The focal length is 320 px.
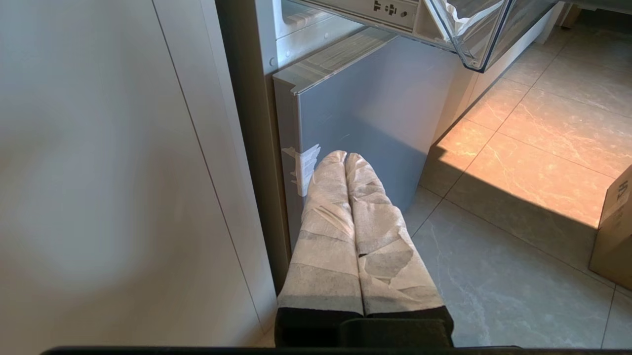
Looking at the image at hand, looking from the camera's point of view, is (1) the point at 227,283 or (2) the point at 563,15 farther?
(2) the point at 563,15

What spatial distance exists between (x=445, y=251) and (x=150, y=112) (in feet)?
3.49

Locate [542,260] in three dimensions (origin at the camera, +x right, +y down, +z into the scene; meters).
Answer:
(0.778, 0.278, 1.106)

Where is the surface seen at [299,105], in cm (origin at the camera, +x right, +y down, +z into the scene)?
(-2.0, -9.1, 39.4)

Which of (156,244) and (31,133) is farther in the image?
(156,244)

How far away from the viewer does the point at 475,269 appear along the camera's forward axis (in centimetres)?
108.3

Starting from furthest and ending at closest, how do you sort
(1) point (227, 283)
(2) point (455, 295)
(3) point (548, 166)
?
(3) point (548, 166), (2) point (455, 295), (1) point (227, 283)

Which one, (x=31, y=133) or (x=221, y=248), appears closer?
(x=31, y=133)

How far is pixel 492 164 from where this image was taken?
4.710ft

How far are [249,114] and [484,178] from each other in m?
1.23

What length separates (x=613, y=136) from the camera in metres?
1.57

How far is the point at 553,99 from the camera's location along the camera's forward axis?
1800mm

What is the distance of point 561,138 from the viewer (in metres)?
1.57

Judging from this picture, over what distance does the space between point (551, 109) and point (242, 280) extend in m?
1.88

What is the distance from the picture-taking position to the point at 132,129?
0.33 metres

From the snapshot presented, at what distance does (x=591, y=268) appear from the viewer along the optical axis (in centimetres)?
107.7

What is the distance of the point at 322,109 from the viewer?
43.9 cm

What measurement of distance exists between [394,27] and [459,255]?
97.6 cm

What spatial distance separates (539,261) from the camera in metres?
1.10

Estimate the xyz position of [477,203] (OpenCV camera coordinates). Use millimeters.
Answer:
(637, 94, 1280)

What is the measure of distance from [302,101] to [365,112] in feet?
0.59

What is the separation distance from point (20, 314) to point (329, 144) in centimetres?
41.4

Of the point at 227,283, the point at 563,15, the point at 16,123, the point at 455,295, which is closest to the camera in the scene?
the point at 16,123
